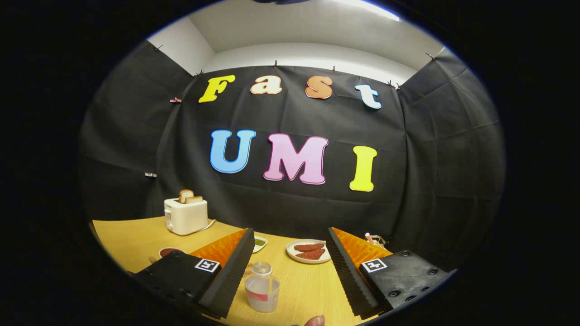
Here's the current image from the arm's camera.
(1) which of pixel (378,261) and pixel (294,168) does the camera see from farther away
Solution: pixel (294,168)
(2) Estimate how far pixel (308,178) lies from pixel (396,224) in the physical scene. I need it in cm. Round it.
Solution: 67
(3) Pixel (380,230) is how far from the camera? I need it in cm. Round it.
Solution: 73
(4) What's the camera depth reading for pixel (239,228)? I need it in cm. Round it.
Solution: 67
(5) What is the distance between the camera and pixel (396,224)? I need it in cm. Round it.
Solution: 71
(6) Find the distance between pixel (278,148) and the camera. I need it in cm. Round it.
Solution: 82
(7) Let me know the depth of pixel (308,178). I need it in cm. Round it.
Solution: 80
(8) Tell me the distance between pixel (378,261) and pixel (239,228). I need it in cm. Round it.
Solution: 75
